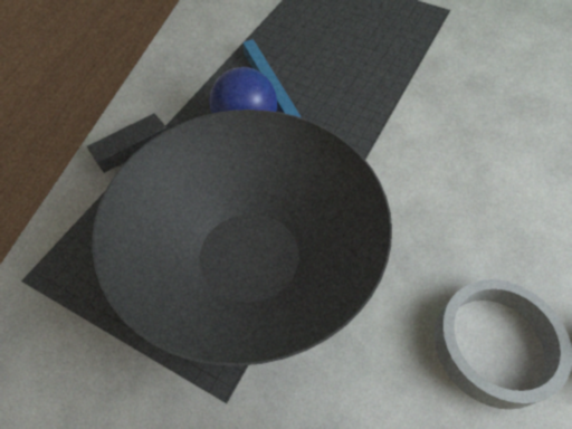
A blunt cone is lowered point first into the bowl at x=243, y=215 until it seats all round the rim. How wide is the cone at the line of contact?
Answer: Approximately 8.5 inches.
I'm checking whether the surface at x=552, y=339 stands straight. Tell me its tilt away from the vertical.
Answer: Approximately 1°.
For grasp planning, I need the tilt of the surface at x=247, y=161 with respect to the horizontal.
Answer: Approximately 42°.
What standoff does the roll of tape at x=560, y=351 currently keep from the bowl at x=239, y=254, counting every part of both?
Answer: Approximately 2.7 inches.
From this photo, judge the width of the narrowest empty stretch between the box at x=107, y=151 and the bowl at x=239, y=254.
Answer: Approximately 2.7 inches.
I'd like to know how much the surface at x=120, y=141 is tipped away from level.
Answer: Approximately 0°.
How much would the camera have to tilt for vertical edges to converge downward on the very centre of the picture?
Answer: Approximately 33°.
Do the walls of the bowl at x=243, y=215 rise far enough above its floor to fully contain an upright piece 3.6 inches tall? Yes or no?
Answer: No.
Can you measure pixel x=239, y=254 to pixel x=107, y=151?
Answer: Approximately 6.6 inches.
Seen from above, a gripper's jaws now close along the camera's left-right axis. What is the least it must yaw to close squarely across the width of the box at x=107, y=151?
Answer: Approximately 52°.
